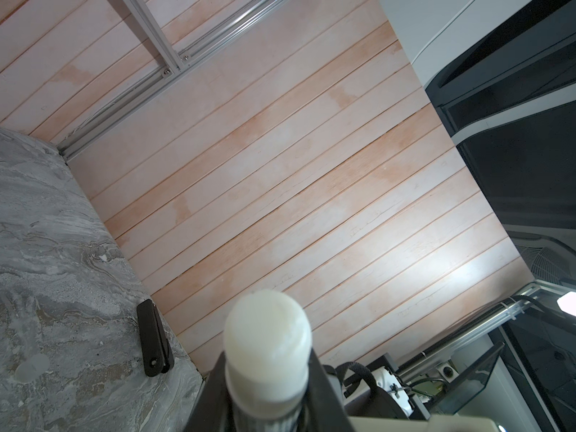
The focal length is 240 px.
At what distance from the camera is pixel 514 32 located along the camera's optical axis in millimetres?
1917

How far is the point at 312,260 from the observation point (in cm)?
73.3

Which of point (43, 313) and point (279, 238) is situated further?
point (279, 238)

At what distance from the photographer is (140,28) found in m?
0.511

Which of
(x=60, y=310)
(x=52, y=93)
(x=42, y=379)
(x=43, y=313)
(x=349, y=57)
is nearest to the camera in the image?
(x=42, y=379)

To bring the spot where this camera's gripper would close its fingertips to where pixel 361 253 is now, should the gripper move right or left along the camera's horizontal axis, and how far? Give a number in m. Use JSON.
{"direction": "right", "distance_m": 0.225}

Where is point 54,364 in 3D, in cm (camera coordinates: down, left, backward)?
(20.7, 34.8, -32.2)

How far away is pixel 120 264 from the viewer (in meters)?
0.566

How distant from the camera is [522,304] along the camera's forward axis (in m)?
0.742

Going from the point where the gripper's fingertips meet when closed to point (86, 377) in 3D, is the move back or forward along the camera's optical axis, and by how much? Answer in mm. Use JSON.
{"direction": "forward", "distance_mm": 262}

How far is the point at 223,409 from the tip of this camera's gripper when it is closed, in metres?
0.027

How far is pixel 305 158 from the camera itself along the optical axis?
0.719 meters

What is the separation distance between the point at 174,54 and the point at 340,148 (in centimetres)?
49.0

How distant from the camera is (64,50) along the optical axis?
0.441 m

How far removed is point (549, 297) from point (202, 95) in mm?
1088

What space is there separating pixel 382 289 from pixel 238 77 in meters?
0.714

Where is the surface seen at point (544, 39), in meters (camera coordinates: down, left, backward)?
(-1.063, -1.640, -1.765)

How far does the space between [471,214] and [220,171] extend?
74.7cm

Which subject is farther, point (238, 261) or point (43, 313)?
point (238, 261)

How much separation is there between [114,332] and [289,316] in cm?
55.1

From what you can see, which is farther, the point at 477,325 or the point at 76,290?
the point at 477,325

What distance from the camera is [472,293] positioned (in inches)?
30.26

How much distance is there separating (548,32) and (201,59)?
2260 millimetres

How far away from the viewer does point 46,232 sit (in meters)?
0.423

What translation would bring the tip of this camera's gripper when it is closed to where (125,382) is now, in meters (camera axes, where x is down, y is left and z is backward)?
(0.233, 0.291, -0.319)

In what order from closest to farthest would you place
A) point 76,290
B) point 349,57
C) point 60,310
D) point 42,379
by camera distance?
point 42,379 → point 60,310 → point 76,290 → point 349,57

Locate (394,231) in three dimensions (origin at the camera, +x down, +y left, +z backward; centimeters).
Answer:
(4.4, -31.1, -75.1)
